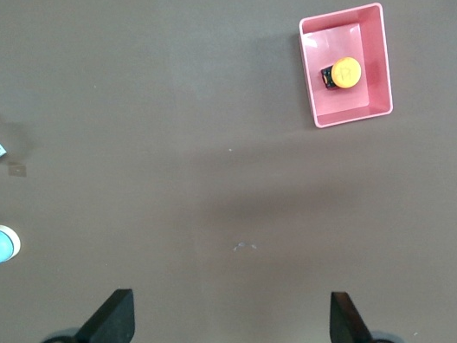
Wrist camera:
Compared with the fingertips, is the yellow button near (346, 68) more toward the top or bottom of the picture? top
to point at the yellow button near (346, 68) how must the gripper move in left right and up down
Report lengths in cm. 13.1 to the right; 17.0 up
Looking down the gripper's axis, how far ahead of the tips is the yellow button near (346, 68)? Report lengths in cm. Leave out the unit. 29.6
